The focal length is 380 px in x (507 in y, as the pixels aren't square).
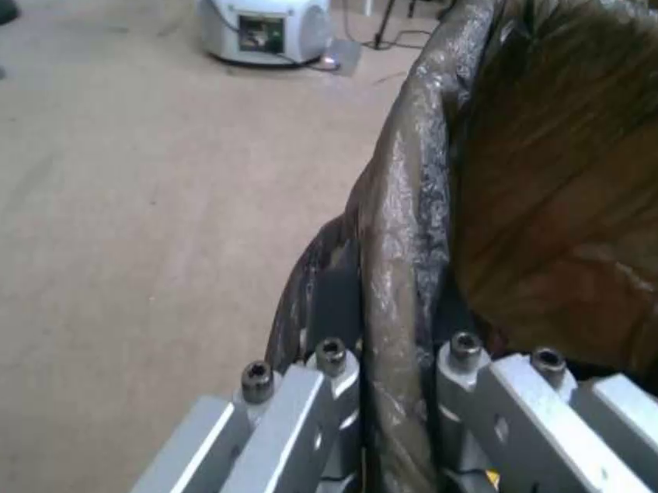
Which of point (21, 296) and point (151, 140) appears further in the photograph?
point (151, 140)

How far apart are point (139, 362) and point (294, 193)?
463 millimetres

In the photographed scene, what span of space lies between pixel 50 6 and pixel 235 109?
108.4 centimetres

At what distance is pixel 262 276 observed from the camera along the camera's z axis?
0.76m

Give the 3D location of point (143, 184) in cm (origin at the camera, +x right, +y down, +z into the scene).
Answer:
(-43.9, -11.0, 91.7)

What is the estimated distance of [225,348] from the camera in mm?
647

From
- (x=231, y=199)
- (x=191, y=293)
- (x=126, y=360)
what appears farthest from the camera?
(x=231, y=199)

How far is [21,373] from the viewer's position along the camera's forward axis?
1.931ft

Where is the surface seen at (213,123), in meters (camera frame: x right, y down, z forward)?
(-0.341, -0.274, 1.140)

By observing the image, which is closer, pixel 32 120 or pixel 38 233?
pixel 38 233

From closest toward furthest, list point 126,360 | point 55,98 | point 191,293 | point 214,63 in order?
point 126,360
point 191,293
point 55,98
point 214,63

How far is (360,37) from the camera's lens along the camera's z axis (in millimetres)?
1789

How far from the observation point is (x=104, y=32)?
1.52 metres

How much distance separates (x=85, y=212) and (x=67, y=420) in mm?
403

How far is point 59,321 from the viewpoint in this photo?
2.143 ft

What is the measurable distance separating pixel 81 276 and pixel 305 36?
1.03m

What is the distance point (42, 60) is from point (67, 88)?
221 mm

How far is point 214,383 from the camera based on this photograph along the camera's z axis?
0.60m

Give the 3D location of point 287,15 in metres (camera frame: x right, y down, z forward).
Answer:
(-0.149, -0.623, 1.371)

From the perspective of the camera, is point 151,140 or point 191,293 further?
point 151,140

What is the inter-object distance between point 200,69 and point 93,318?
920 mm

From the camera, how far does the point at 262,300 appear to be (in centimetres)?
71.9

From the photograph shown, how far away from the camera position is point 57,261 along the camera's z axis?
29.15 inches
